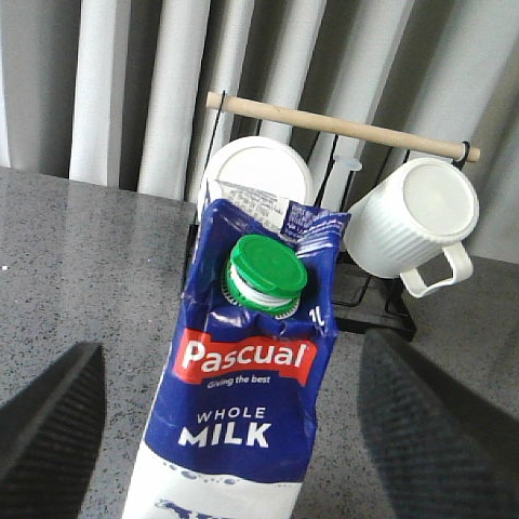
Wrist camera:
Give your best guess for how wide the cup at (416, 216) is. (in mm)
Approximately 114 millimetres.
